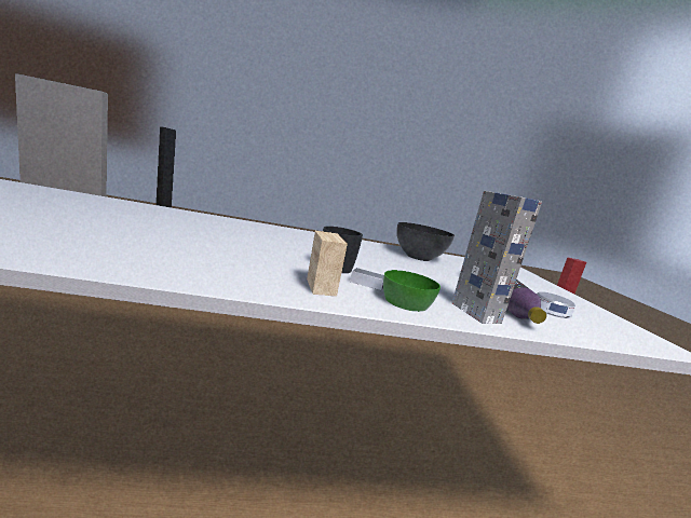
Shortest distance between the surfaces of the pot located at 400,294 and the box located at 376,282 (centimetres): 1.1 cm
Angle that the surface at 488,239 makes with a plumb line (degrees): 0 degrees
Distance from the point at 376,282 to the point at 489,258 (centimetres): 23.2 cm
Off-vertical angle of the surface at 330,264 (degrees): 0 degrees
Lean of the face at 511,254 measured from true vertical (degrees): 0 degrees
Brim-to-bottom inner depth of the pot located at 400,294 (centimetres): 4.1 cm
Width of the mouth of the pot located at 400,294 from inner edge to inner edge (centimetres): 11.0 cm
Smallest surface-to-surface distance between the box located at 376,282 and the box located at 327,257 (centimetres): 5.2 cm
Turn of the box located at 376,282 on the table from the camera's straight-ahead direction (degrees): 75 degrees
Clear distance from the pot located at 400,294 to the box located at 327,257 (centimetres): 9.2 cm
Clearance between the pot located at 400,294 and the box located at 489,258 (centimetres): 6.0 cm
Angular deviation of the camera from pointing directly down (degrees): 76 degrees
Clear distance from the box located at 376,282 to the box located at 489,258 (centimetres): 15.0 cm
